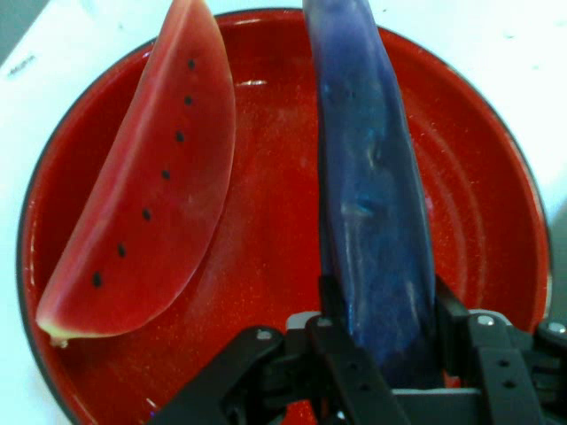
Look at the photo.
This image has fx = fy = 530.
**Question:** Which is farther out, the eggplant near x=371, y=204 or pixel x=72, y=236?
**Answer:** Pixel x=72, y=236

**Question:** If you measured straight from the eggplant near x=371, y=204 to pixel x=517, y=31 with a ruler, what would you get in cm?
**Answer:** 23.0cm

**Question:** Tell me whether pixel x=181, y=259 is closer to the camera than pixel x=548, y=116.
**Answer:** Yes

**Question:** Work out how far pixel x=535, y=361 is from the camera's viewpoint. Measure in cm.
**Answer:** 13.2cm

